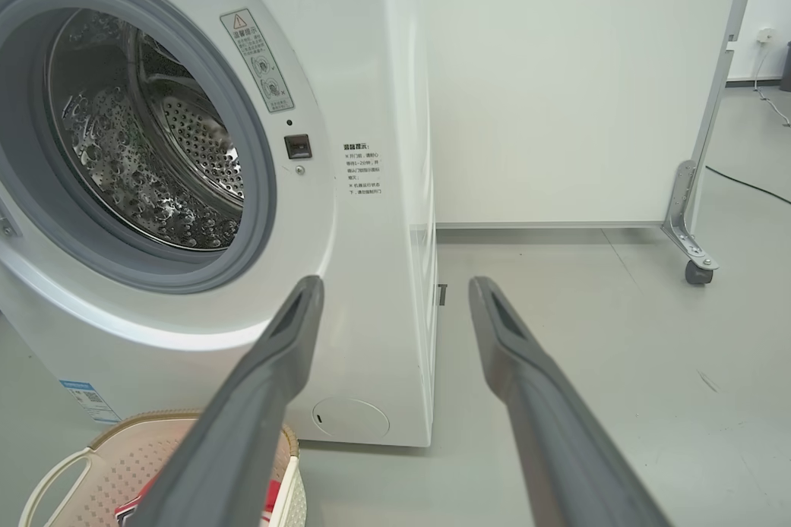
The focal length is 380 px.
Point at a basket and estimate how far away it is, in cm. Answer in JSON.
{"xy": [126, 455], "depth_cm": 47.3}
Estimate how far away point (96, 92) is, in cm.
55.0
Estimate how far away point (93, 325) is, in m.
0.464
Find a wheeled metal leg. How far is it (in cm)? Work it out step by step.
Position in the image: (700, 267)
Opposite edges: (676, 175), (697, 283)
Apparent size = √((697 − 676)² + (283 − 175)²) = 110 px
Physical size ≈ 23.9 cm
Depth = focal length × physical size ÷ apparent size = 380 × 23.9 ÷ 110 = 82.6 cm
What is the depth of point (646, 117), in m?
0.752
